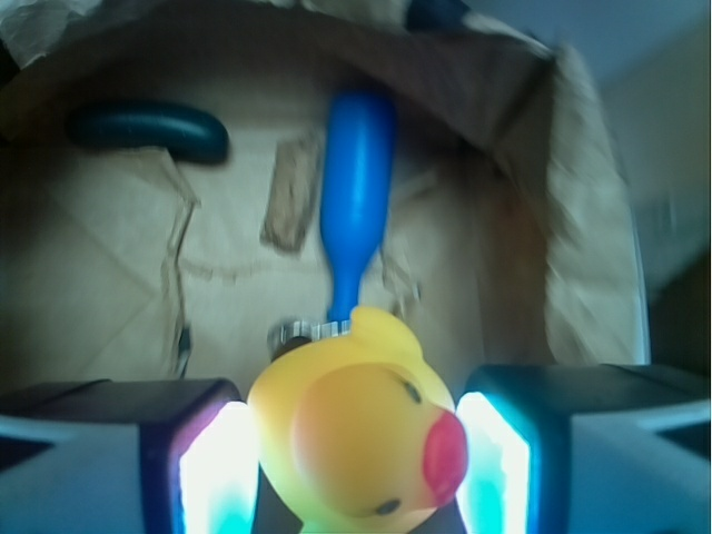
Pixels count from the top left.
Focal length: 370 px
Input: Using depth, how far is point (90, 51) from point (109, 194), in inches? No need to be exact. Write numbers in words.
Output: three inches
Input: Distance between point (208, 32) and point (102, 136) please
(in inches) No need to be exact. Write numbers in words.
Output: three inches
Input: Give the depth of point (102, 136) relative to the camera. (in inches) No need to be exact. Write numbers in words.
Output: six inches
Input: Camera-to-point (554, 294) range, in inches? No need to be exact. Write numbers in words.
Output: five inches
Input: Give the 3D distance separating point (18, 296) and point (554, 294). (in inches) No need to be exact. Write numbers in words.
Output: nine inches
